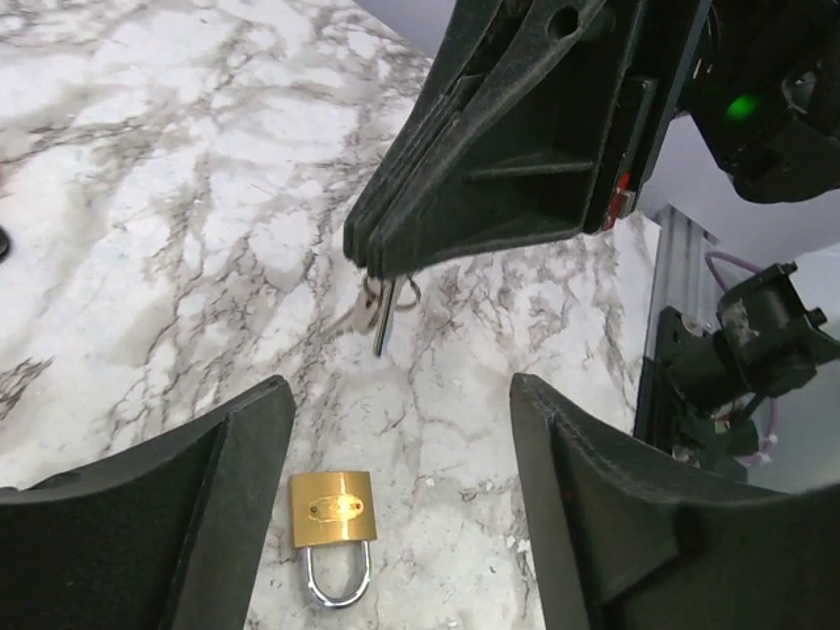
How far are the gripper fingertips from the brass padlock?
Answer: ~0.167 m
